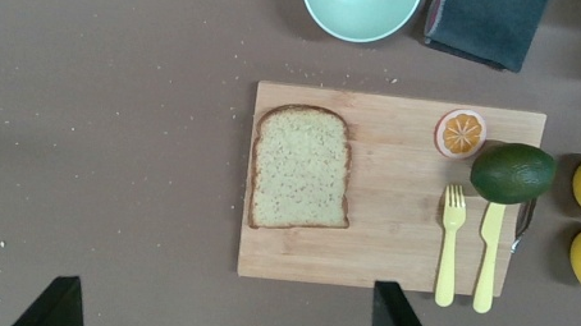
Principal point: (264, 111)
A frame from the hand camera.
Locate the avocado relative to the gripper fingertips. Express the answer as x, y, z in centimetres on the camera axes x forward, y left, z up.
Answer: (34.6, -26.7, -0.3)
If the gripper had to move its fingertip point to the bread, what x, y, z displacement in centimetres along the camera axes (x forward, y left, z up) would that be?
Answer: (38.3, -5.3, 1.4)
